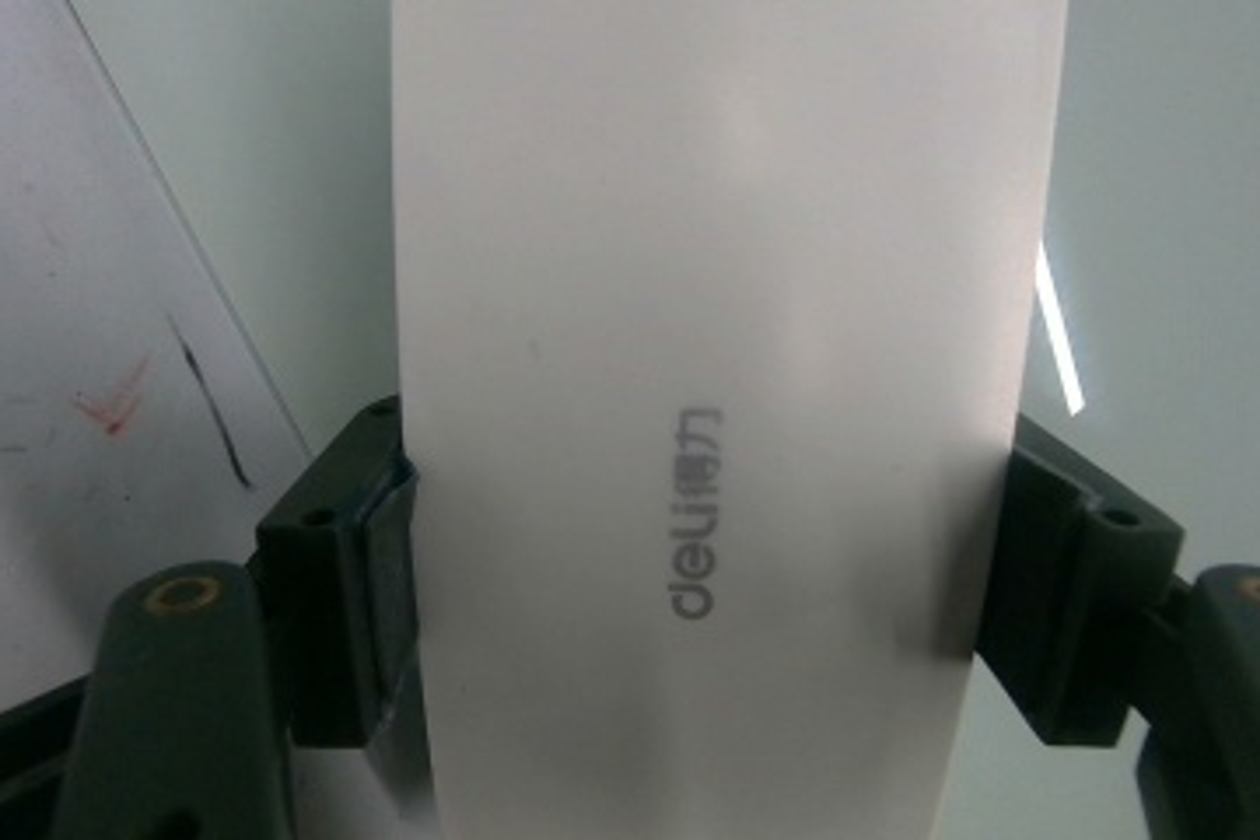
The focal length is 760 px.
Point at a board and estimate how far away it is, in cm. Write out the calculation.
Pixel: (719, 187)
Edge pixels: (407, 420), (1013, 420)
Apparent size = 1013 - 407 = 606 px
Physical size ≈ 6.5 cm
Depth = focal length * physical size / apparent size = 760 * 6.5 / 606 = 8.2 cm
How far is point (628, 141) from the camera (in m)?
0.075
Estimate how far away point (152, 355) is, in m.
0.105
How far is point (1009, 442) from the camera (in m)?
0.081
